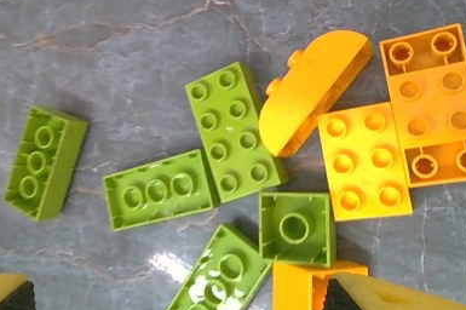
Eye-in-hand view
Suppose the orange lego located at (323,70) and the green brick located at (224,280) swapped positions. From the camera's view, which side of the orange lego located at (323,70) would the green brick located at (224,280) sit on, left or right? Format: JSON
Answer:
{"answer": "right"}
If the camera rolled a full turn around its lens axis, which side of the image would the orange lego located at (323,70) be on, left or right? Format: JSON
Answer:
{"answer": "right"}
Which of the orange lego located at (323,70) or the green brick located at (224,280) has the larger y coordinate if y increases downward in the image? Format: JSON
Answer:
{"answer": "the green brick"}
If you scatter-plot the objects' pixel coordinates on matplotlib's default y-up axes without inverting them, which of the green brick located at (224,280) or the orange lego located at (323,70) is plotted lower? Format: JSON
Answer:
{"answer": "the orange lego"}
